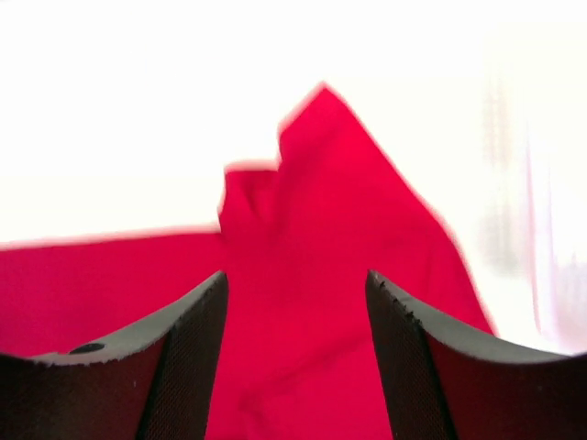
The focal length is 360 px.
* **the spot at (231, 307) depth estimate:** 354 millimetres
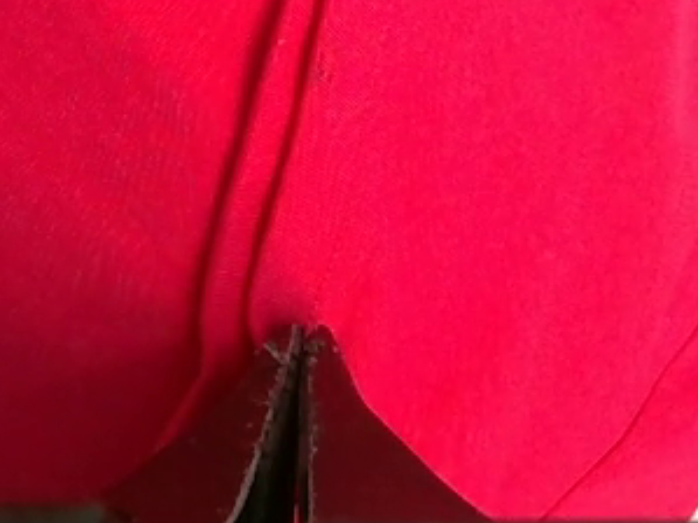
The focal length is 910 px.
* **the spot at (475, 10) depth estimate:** 157 millimetres
